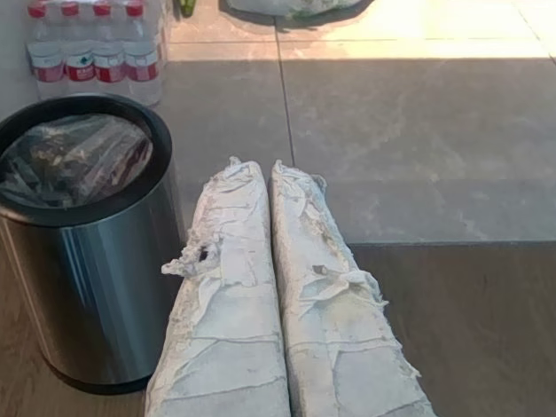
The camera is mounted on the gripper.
(1) Give a pixel on the bin, and its distance along the optical axis in centimetres.
Solution: (85, 268), 56.5 centimetres
(2) Compute the depth of the bag at (75, 161) in camera coordinates. Use centimetres.
Solution: 62.3
